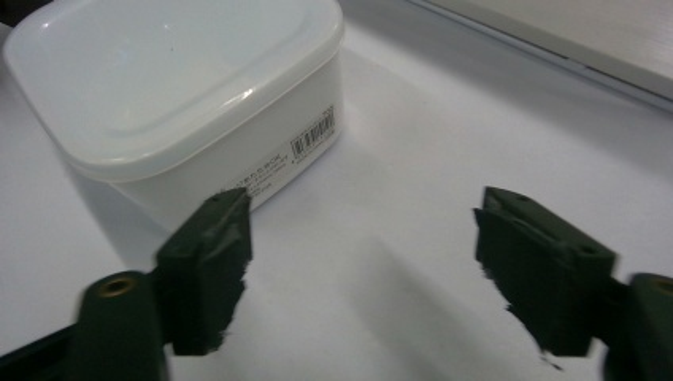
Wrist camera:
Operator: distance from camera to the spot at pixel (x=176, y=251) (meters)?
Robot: 0.065 m
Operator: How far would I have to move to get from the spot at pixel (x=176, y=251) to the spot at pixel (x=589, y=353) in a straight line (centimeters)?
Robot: 8.5 cm
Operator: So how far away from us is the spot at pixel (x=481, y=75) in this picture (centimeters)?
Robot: 19.8 cm
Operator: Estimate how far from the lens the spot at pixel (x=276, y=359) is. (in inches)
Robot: 5.1 in
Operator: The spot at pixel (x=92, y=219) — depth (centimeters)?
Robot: 17.1 cm
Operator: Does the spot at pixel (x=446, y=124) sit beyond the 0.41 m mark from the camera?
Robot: no
